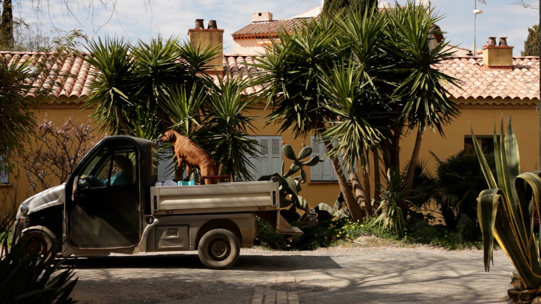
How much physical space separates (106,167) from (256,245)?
11.8 ft

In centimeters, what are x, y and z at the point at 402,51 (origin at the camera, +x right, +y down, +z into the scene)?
(243, -184, 999)

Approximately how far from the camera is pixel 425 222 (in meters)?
10.3

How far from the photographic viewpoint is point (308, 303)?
531 cm

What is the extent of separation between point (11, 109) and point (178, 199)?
90.8 inches

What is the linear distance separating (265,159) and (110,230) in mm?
6955

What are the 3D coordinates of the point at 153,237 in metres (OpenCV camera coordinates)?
(-1.54, 1.13, 7.18)

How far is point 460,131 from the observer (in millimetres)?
14062

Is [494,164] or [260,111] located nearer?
[494,164]

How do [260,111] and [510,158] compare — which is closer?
[510,158]

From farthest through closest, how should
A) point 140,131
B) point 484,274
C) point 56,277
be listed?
point 140,131, point 484,274, point 56,277

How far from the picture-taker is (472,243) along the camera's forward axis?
9.79 metres

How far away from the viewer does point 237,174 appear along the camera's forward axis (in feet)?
32.5

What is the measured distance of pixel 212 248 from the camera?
7.38m

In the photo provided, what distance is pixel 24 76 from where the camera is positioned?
6465 millimetres

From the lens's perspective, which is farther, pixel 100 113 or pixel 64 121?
pixel 64 121

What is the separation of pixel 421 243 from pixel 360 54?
12.0 ft

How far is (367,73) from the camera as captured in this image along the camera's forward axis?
33.3ft

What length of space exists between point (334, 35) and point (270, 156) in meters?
4.26

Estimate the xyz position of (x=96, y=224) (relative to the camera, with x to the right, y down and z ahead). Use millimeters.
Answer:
(-2288, 954, 7160)

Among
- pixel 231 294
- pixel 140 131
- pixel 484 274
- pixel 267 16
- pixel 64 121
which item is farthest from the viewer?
pixel 267 16

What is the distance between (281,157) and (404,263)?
616cm

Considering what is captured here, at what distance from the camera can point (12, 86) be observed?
623 centimetres
